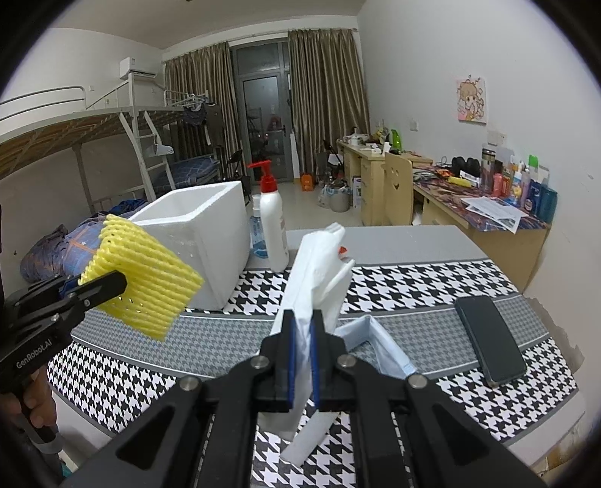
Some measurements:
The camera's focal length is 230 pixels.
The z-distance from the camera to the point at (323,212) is 2647mm.
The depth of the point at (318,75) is 2949mm.
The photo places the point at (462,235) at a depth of 497mm.
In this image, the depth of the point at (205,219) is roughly 297mm.
